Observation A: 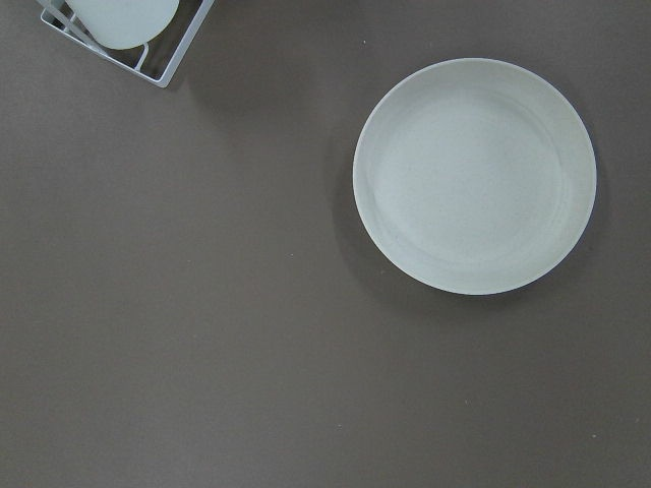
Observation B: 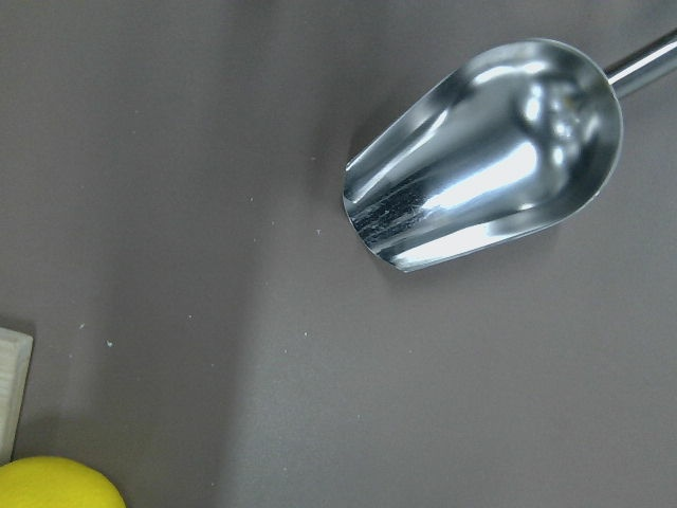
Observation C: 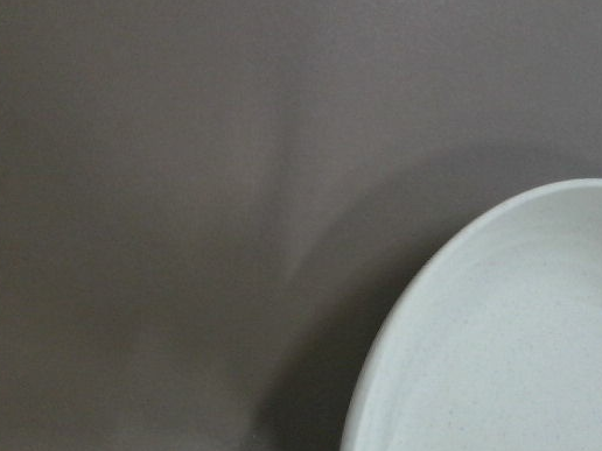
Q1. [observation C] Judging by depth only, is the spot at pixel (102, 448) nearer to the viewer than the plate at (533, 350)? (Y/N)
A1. Y.

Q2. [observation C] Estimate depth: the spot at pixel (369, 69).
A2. Roughly 0.185 m from the viewpoint.

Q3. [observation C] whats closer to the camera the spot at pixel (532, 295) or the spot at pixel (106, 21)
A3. The spot at pixel (106, 21) is closer to the camera.

